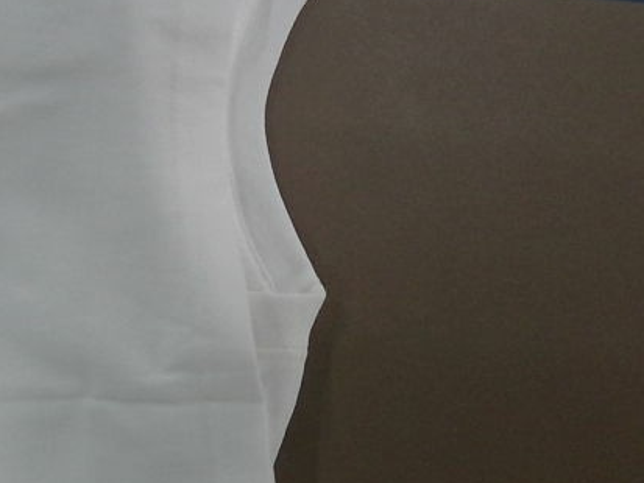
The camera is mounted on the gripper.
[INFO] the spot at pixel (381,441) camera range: 267 millimeters
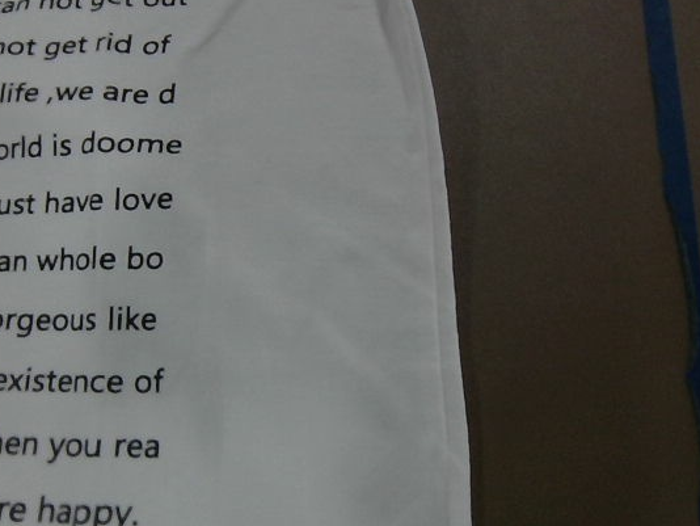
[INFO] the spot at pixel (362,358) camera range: 211 millimeters
